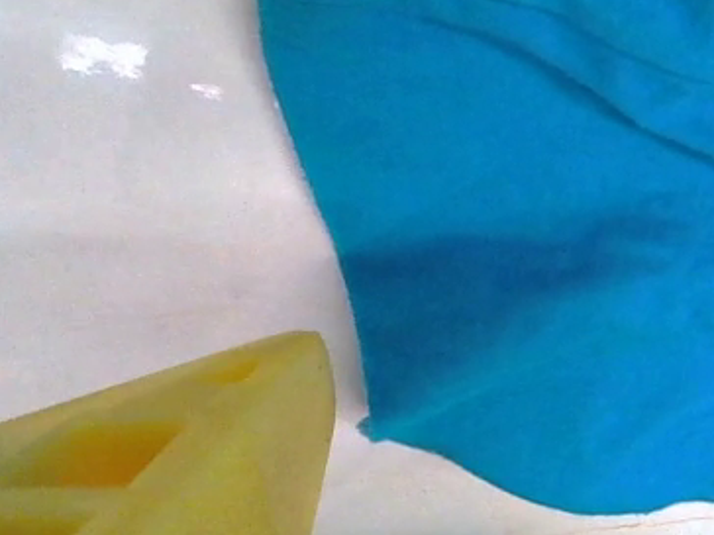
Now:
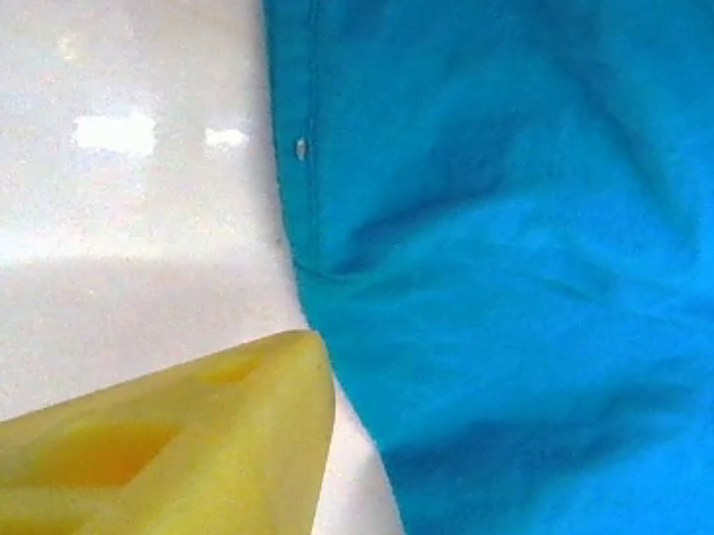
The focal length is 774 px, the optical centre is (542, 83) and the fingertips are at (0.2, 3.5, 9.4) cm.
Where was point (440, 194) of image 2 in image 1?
out of view
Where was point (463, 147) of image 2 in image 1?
out of view
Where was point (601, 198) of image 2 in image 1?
out of view
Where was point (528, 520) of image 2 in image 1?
[496, 341]
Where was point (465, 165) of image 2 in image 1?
out of view
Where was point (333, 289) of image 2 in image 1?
[300, 20]
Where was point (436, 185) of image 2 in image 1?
out of view
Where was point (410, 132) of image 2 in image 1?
out of view
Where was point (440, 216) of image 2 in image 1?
out of view
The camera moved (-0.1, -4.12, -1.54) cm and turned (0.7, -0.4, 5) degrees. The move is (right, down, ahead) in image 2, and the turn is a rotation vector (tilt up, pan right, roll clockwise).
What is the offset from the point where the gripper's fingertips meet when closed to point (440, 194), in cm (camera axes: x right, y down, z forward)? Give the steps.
Match in image 1: out of view, so can't triangulate
Depth ≈ 13.2 cm
Right of the camera = (x - centre x) · depth / focal length = (440 - 542) · 13.2 / 774 = -1.7 cm
Down from the camera = (y - centre y) · depth / focal length = (194 - 83) · 13.2 / 774 = 1.9 cm
From the fingertips = (right, down, depth) - fingertips = (-1.7, 1.9, 13.2) - (0.2, 3.5, 9.4) = (-1.9, -1.6, 3.8) cm
Would closing now pinch that exact spot? no
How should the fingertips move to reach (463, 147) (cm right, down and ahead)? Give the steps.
Match in image 1: out of view, so can't triangulate
Depth ≈ 13.2 cm
Right of the camera = (x - centre x) · depth / focal length = (463 - 542) · 13.2 / 774 = -1.3 cm
Down from the camera = (y - centre y) · depth / focal length = (147 - 83) · 13.2 / 774 = 1.1 cm
From the fingertips = (right, down, depth) - fingertips = (-1.3, 1.1, 13.2) - (0.2, 3.5, 9.4) = (-1.5, -2.4, 3.8) cm
Would closing now pinch that exact spot? no
